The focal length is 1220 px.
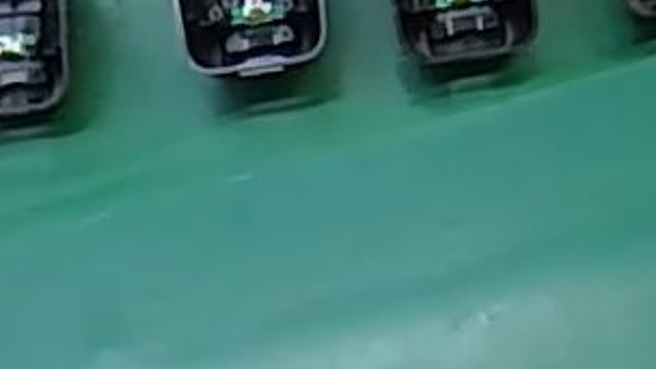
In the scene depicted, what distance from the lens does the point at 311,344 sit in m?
0.333

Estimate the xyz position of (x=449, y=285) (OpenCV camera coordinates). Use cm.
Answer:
(3.4, 2.8, 33.7)

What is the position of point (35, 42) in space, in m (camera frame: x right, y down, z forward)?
(-0.088, -0.043, 0.384)

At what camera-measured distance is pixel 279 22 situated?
14.87 inches

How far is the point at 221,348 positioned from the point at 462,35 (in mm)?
122

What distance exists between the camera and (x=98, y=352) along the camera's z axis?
343 millimetres

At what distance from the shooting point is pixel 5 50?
0.385 metres

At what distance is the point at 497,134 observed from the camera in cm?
36.0

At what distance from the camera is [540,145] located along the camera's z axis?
0.355 m

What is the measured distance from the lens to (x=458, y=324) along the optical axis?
0.330 metres

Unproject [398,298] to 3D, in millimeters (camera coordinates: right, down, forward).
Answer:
(19, 32, 337)

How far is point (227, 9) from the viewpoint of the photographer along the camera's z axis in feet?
1.239

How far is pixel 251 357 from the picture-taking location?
1.098 feet
